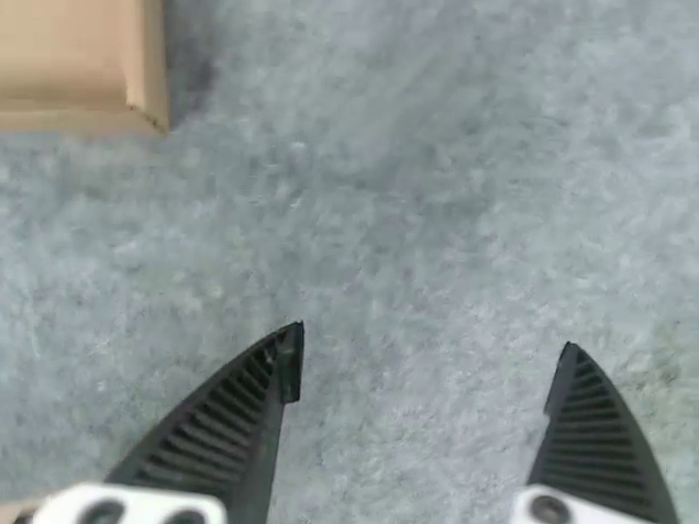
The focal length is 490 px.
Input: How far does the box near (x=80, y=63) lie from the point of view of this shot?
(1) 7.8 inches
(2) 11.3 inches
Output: (1) 7.8 inches
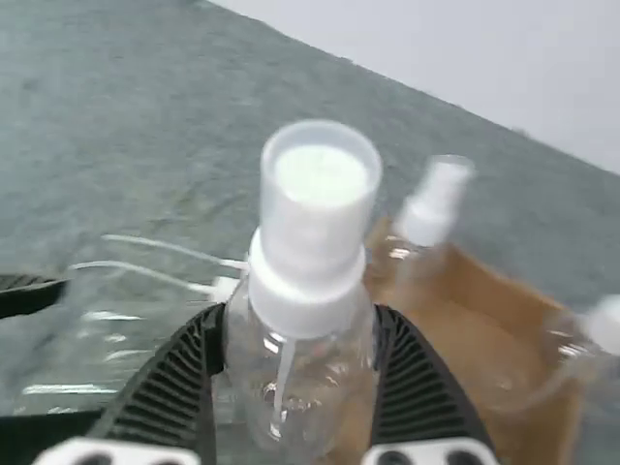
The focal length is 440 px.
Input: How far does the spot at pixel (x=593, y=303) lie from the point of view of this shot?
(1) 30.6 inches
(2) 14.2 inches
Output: (2) 14.2 inches
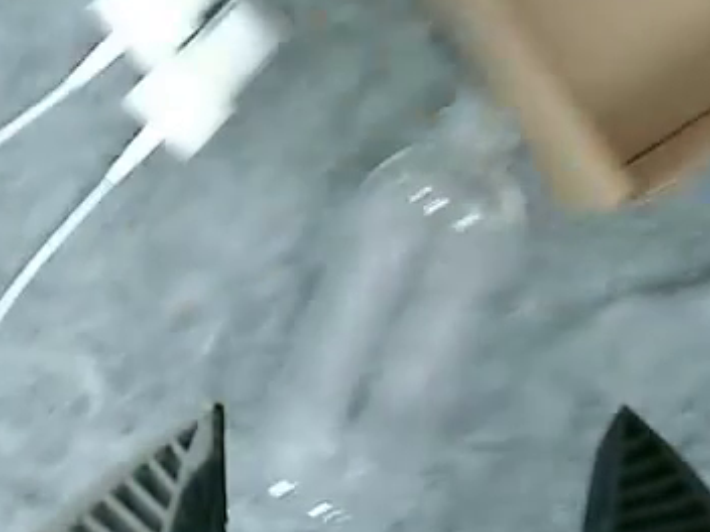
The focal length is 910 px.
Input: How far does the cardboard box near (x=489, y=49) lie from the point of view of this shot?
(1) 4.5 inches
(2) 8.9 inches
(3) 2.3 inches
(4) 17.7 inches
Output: (2) 8.9 inches
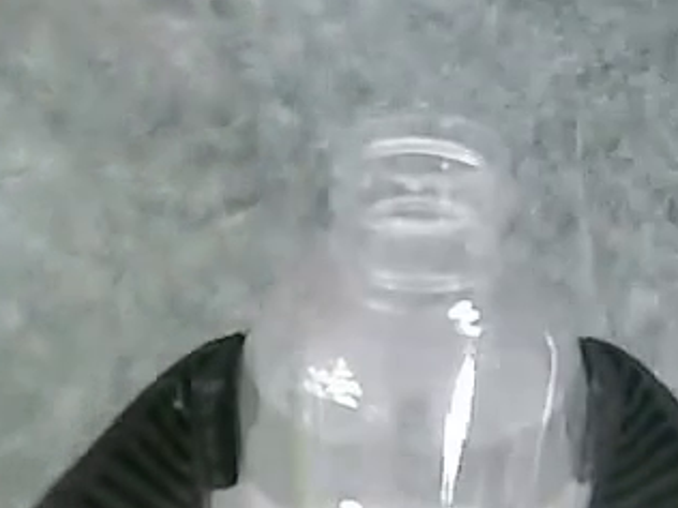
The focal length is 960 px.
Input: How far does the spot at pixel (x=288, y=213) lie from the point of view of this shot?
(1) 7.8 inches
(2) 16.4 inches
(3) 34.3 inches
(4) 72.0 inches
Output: (1) 7.8 inches
